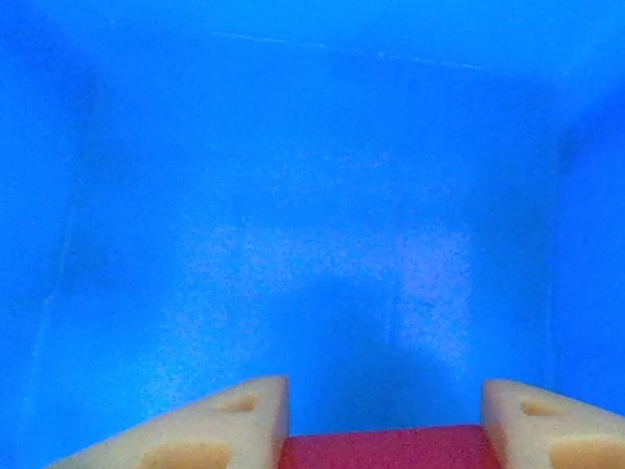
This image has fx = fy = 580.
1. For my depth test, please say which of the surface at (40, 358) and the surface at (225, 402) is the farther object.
surface at (40, 358)
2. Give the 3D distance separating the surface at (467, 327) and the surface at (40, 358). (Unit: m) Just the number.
0.103
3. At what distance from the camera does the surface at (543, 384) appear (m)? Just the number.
0.141
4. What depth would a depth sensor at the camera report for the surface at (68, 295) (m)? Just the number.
0.148
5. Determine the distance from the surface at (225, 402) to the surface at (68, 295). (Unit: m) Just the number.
0.079
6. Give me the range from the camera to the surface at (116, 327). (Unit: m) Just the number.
0.147
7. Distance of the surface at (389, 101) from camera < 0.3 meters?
yes
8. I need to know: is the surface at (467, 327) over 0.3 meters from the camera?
no
